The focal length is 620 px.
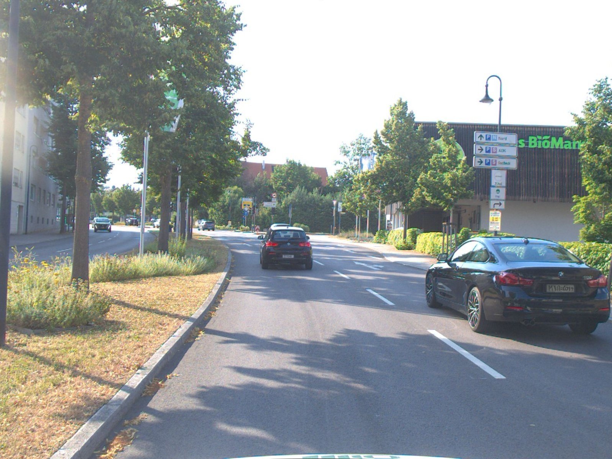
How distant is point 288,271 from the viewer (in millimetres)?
20598

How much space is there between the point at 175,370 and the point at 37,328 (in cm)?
246

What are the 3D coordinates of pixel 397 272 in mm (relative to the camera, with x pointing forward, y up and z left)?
(20574, -1374, -3053)

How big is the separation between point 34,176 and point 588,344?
174 feet

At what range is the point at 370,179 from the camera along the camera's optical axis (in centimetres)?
3779

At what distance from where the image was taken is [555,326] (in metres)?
8.17

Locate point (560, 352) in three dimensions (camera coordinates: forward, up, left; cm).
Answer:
(765, -147, -318)

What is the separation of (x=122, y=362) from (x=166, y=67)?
16.7 feet

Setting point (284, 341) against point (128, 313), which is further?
point (128, 313)

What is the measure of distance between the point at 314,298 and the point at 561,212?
41885 mm

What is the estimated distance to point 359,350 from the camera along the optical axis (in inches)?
302

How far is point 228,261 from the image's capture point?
23632mm

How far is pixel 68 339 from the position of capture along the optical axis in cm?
759

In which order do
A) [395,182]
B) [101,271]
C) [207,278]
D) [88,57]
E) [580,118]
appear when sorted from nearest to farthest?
[88,57]
[580,118]
[101,271]
[207,278]
[395,182]

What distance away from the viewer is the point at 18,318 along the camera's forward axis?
819 cm

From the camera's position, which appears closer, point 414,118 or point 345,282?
point 345,282

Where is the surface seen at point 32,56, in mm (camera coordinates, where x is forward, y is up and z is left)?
(9300, 2464, 4090)

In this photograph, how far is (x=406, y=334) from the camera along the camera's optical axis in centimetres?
884

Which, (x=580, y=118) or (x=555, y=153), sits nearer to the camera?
(x=580, y=118)

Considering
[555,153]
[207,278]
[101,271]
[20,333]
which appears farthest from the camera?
[555,153]

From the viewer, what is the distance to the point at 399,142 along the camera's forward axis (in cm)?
3733

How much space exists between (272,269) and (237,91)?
6.85 metres

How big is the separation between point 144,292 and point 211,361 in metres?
5.64
